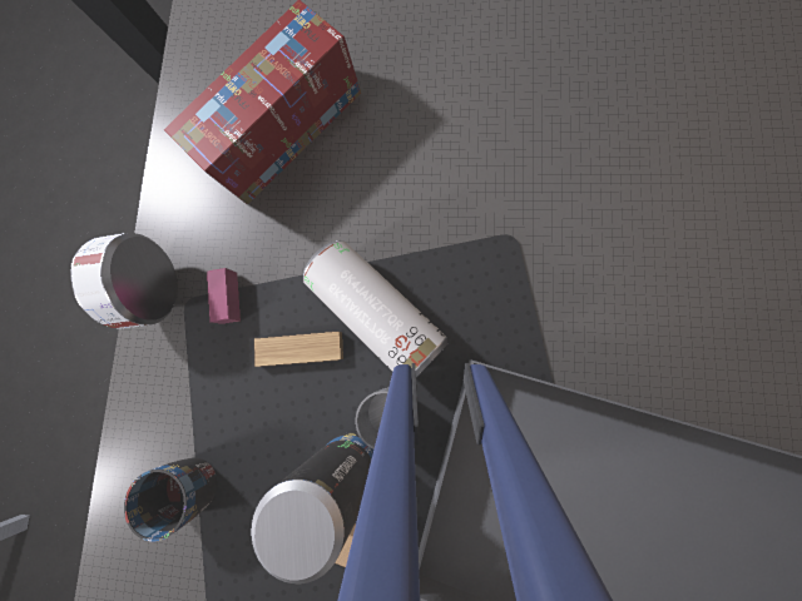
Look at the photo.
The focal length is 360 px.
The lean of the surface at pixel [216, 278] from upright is 90°.
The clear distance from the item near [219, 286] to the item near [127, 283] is 45 mm.
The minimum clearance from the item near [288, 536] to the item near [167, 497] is 101 mm.
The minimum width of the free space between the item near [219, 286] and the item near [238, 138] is 73 mm.
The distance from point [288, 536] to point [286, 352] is 170 mm.
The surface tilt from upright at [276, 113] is 1°.
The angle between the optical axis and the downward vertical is 10°.
